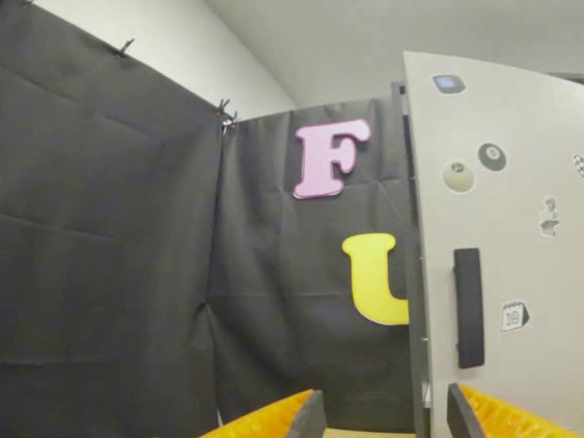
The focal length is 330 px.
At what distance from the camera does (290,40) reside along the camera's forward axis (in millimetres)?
2415

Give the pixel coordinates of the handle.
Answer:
(468,307)

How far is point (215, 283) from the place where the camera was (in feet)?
3.825

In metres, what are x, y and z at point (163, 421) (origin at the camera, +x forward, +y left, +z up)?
(0.783, 0.478, -0.700)

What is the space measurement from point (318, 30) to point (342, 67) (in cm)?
51.8

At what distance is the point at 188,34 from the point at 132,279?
6.265ft

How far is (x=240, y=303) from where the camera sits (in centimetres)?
110.3

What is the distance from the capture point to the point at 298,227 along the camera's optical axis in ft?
3.682

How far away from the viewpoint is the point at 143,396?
2.547 feet

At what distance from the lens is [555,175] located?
33.9cm

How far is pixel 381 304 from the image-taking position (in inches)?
35.71

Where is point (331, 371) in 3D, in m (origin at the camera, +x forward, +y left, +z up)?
(0.920, -0.097, -0.550)

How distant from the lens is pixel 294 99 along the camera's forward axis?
10.518ft

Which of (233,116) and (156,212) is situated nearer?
(156,212)

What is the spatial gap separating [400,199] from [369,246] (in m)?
0.207

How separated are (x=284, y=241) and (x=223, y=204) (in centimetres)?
34.0

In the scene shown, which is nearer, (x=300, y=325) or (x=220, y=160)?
(x=300, y=325)

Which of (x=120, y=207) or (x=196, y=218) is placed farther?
(x=196, y=218)
